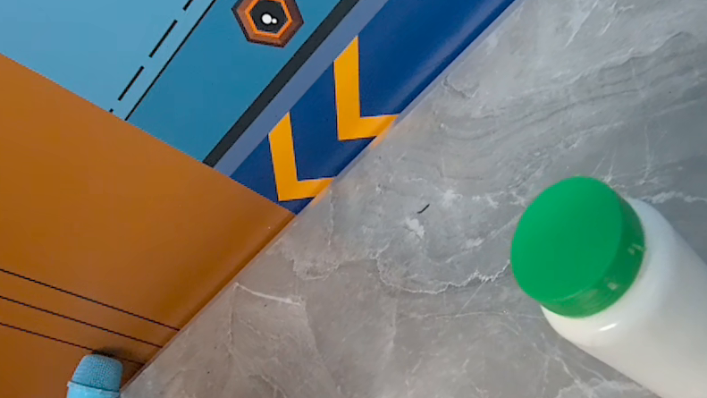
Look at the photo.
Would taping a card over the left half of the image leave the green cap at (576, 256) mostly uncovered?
Yes.
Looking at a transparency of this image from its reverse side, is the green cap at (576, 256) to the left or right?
Left.
